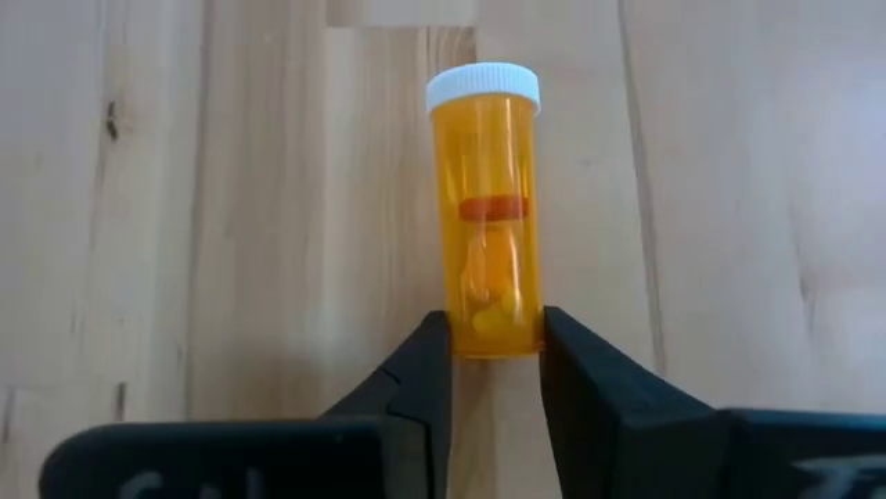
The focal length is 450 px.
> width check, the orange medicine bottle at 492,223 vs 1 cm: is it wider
Yes.
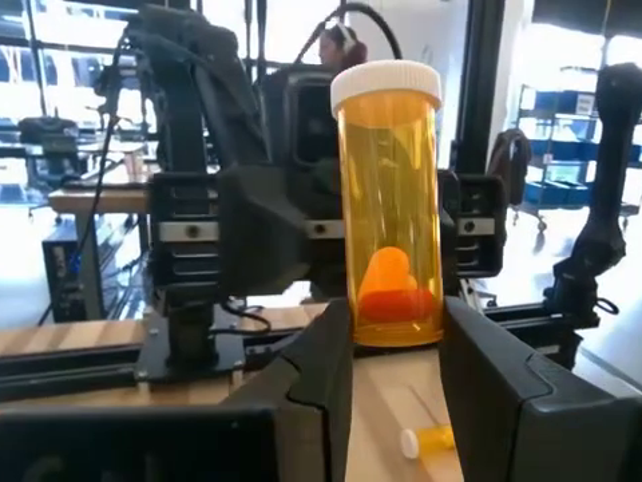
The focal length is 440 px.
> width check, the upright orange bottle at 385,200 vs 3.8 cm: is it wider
No.
